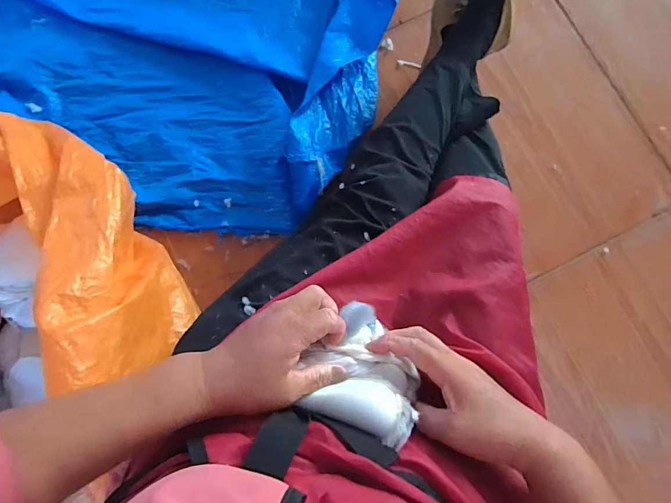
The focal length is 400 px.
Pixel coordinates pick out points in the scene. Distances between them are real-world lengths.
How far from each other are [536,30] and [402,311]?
0.728m

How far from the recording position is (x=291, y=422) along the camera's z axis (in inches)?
13.13

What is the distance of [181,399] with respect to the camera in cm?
32.3

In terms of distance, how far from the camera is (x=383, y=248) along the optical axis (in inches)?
18.14

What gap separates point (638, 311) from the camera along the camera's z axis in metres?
0.805

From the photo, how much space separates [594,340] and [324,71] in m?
0.724

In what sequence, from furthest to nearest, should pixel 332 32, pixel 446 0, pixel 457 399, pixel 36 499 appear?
1. pixel 332 32
2. pixel 446 0
3. pixel 457 399
4. pixel 36 499

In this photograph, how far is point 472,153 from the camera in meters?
0.585

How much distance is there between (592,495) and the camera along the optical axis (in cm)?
31.8

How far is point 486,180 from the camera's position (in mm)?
511

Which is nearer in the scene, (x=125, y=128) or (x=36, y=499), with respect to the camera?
(x=36, y=499)

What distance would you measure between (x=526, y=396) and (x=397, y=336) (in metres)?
0.167

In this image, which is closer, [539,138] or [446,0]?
[446,0]

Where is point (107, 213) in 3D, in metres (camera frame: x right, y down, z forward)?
(-0.312, -0.054, 0.536)

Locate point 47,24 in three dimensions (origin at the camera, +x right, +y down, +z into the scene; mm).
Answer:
(-625, -494, 811)

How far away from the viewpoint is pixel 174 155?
32.50 inches

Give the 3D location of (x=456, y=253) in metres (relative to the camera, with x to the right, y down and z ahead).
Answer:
(0.143, 0.000, 0.485)

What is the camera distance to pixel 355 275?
0.453 m

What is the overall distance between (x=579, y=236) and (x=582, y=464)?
23.95 inches

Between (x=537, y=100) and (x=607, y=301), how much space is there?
42.3 cm

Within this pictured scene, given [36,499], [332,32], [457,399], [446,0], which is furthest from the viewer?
[332,32]

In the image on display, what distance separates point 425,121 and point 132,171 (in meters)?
0.605
